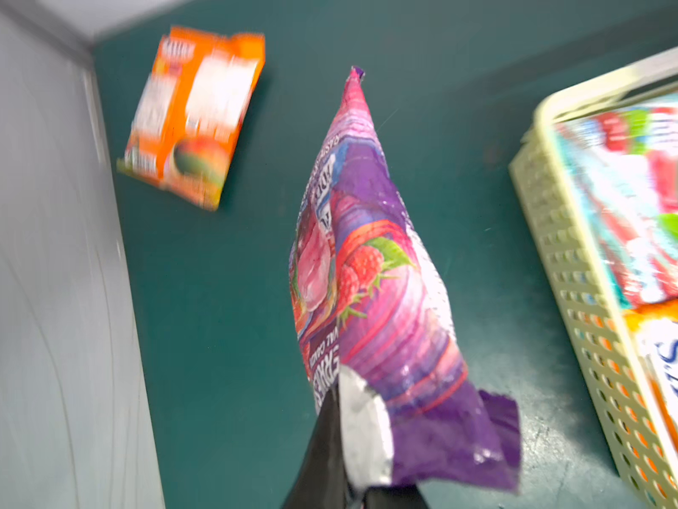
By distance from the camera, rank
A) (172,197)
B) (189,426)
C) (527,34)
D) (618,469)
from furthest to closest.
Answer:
(172,197), (189,426), (527,34), (618,469)

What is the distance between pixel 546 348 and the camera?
0.240 metres

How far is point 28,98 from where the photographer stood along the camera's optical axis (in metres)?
0.324

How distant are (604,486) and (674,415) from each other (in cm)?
9.4

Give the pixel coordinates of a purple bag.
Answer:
(368,281)

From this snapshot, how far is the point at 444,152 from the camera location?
0.271 metres

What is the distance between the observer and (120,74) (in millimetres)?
366

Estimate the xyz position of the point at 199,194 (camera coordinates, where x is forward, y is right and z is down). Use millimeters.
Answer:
(308, -145, -59)

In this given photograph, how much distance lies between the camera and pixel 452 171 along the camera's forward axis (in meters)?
0.268

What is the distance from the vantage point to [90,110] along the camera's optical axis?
1.242 feet

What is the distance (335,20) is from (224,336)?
1.114 ft

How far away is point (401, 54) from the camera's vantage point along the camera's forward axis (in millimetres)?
288

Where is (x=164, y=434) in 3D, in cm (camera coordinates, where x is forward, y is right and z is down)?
(31.3, -18.0, 17.5)

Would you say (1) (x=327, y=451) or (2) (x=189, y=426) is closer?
(1) (x=327, y=451)

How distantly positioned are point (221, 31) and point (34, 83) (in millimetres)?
210

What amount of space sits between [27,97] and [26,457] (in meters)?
0.330

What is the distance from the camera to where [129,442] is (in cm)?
31.7

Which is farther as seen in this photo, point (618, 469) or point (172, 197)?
point (172, 197)
